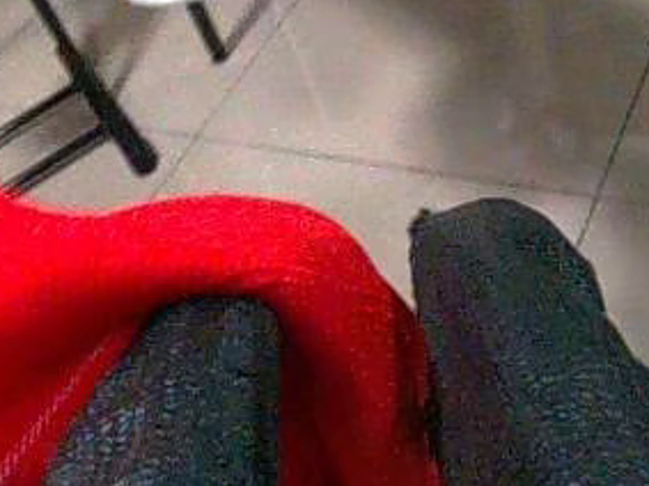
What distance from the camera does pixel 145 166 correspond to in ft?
3.745

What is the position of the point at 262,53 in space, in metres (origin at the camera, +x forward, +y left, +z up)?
(1.225, 0.087, 0.258)

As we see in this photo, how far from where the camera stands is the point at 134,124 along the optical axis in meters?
1.182

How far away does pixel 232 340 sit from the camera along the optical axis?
0.072 m

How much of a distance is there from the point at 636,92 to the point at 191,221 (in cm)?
99.3

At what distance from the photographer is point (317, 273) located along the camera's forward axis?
80mm

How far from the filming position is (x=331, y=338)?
8.1 cm

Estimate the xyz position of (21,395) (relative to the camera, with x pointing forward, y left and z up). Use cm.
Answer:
(8.2, 2.7, -1.4)

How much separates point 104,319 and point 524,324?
35 millimetres

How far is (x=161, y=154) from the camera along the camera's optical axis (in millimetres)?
1164

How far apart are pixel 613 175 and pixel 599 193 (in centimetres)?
2.7

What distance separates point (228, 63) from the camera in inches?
48.57

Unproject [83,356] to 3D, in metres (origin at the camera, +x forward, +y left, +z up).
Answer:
(0.081, 0.021, -0.010)

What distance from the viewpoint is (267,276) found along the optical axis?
7.7cm

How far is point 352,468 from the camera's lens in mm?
92
